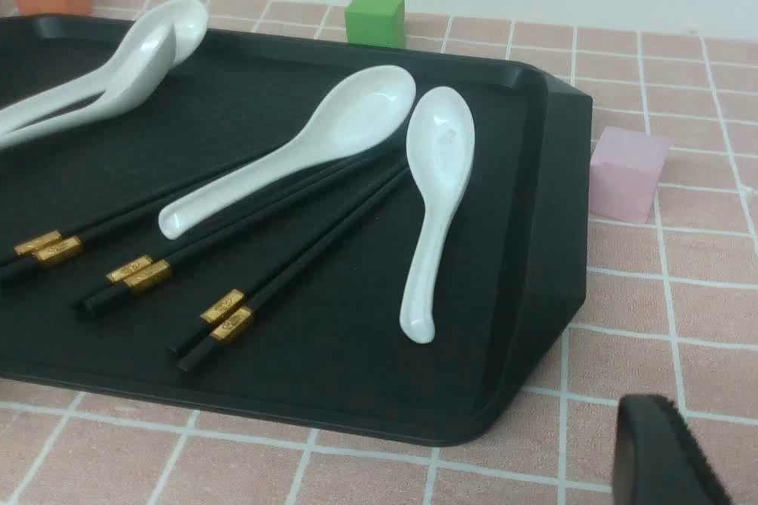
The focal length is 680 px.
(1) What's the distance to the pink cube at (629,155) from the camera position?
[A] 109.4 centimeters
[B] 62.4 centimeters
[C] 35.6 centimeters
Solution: C
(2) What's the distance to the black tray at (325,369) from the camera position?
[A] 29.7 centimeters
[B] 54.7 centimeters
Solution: A
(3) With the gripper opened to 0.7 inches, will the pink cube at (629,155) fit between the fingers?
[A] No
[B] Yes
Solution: A
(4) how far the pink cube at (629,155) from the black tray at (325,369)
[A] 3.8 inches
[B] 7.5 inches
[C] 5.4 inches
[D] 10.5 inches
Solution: B
